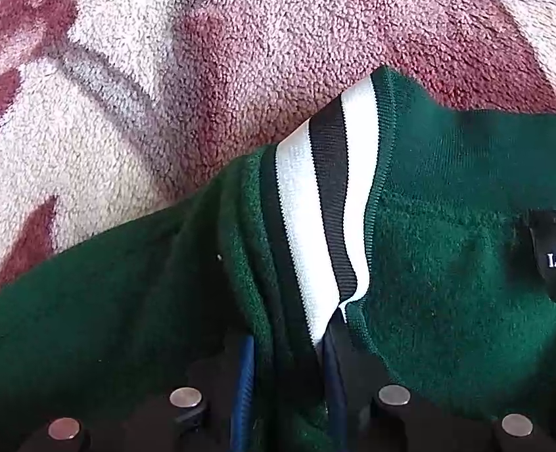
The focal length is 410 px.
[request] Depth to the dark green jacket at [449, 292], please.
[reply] 0.117 metres
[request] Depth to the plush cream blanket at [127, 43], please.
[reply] 0.173 metres
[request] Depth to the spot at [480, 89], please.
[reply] 0.146 metres
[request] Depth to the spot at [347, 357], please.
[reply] 0.090 metres
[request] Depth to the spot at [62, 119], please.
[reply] 0.170 metres
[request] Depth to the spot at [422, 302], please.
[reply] 0.119 metres
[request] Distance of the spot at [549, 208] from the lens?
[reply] 0.118 metres
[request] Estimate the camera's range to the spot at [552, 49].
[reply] 0.147 metres
